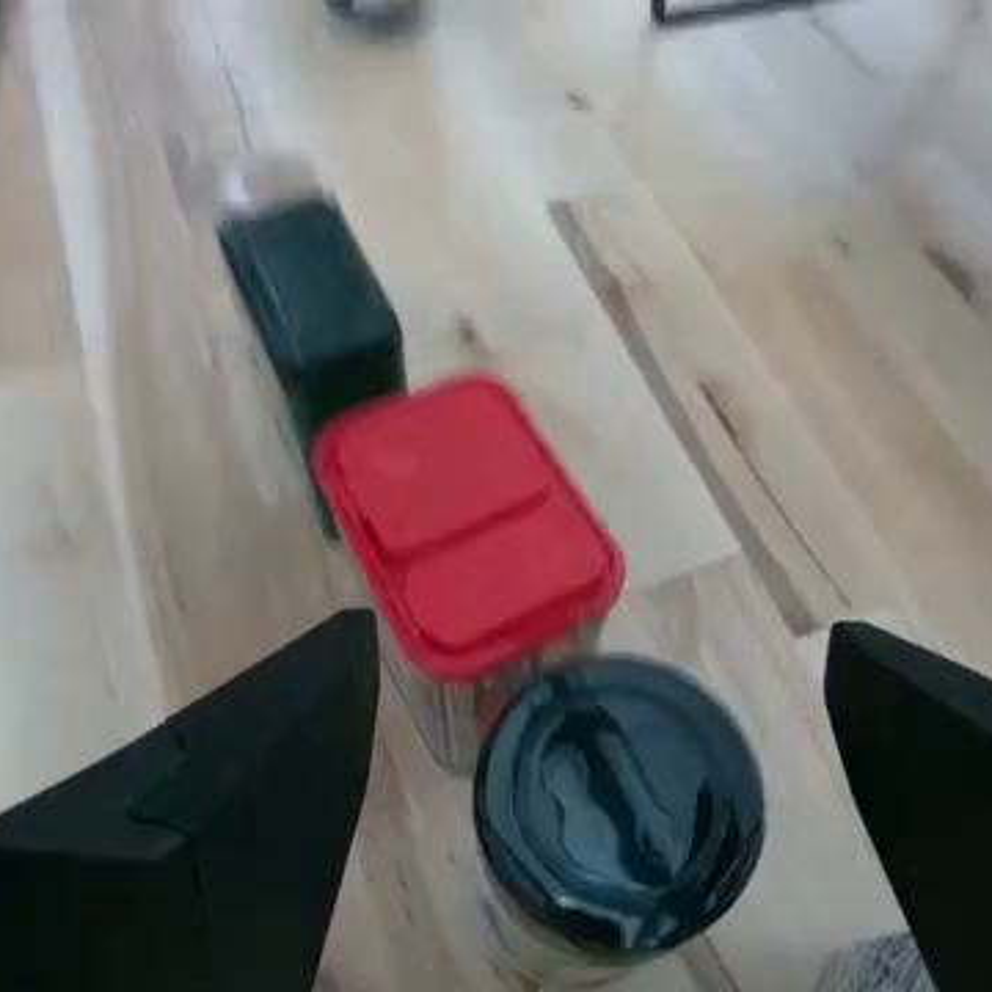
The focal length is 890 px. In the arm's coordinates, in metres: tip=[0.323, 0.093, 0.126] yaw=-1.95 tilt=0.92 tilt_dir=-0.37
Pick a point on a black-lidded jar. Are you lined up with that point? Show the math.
Black-lidded jar: at (615, 789)
Spot straight below the gripper: (593, 736)
Error right in the image ≈ 0.002 m
Error up in the image ≈ -0.008 m
Image right, in the arm's axes = (cos(yaw), sin(yaw)) = (cos(-1.95), sin(-1.95)) = (-0.370, -0.929)
Image up, in the arm's axes = (-sin(yaw), cos(yaw)) = (0.929, -0.370)
Move = error right × image right + error up × image up = 0.002 × (-0.370, -0.929) + (-0.008) × (0.929, -0.370) = (-0.008, 0.001) m
Target = tip + move = (0.323, 0.093) + (-0.008, 0.001) = (0.315, 0.094) m
Distance to move = √((-0.008)² + 0.001²) = 0.008 m
Lined up (within 0.02 m)? 0.008 < 0.02, so yes
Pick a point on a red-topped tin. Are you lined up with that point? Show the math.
Red-topped tin: at (480, 541)
Spot straight below the gripper: (593, 736)
Error right in the image ≈ -0.020 m
Error up in the image ≈ 0.047 m
Image right, in the arm's axes = (cos(yaw), sin(yaw)) = (cos(-1.95), sin(-1.95)) = (-0.370, -0.929)
Image up, in the arm's axes = (-sin(yaw), cos(yaw)) = (0.929, -0.370)
Move = error right × image right + error up × image up = -0.020 × (-0.370, -0.929) + 0.047 × (0.929, -0.370) = (0.051, 0.001) m
Target = tip + move = (0.323, 0.093) + (0.051, 0.001) = (0.374, 0.094) m
Distance to move = √(0.051² + 0.001²) = 0.051 m
Lined up (within 0.02 m)? 0.051 ≥ 0.02, so no
